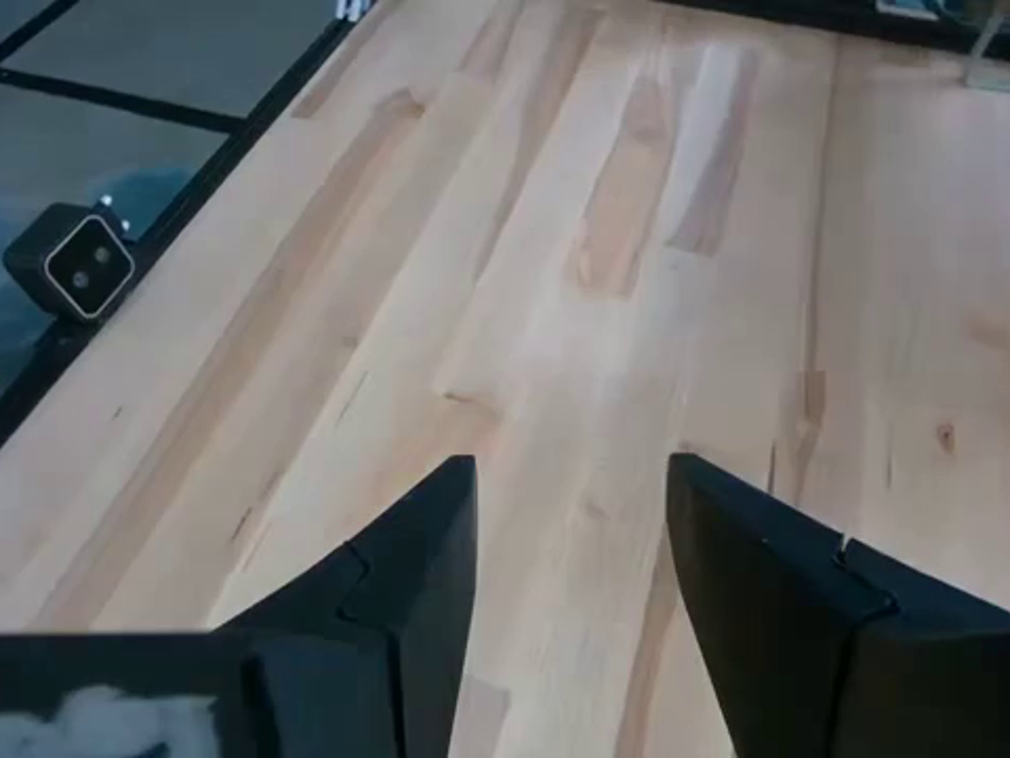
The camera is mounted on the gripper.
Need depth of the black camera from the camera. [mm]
347 millimeters
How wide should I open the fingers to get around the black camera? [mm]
60 millimeters
